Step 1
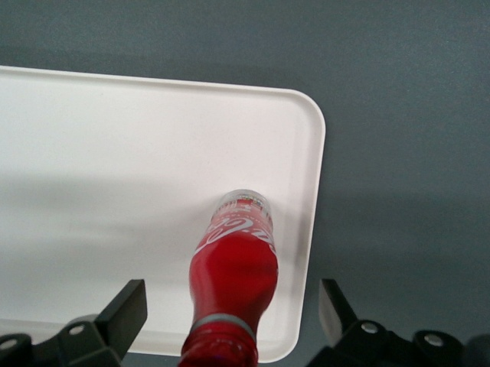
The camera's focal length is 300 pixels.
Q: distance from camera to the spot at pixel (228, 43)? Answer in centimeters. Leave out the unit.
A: 25.1
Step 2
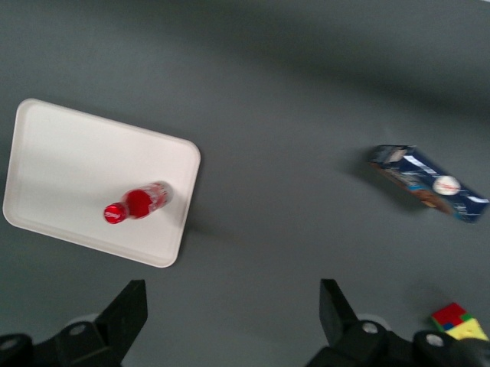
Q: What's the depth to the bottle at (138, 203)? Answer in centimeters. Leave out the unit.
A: 45.3
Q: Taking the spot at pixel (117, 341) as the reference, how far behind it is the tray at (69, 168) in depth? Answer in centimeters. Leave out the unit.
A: 47.4
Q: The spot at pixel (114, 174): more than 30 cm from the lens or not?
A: yes
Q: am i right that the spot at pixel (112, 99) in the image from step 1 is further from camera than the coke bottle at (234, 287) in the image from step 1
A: yes
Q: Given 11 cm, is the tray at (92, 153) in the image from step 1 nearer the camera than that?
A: no
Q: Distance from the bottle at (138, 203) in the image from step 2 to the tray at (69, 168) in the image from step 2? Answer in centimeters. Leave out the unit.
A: 24.1
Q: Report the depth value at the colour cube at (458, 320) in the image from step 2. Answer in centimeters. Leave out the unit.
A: 56.7
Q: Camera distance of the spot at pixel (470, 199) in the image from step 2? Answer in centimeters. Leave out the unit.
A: 45.0
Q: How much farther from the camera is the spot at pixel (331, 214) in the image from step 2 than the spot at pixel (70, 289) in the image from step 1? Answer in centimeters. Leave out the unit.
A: 28.7
